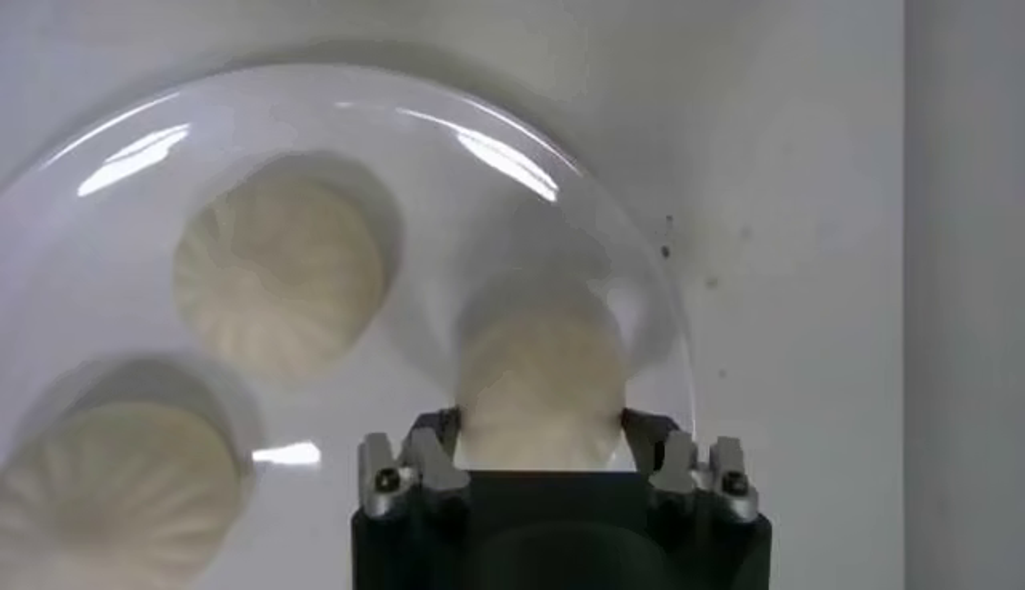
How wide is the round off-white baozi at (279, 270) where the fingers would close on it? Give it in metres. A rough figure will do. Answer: About 0.08 metres.
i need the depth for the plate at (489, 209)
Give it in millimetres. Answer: About 240 millimetres.
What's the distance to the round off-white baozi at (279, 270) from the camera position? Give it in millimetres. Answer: About 209 millimetres.
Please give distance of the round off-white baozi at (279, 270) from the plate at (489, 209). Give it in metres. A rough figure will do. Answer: About 0.09 metres.
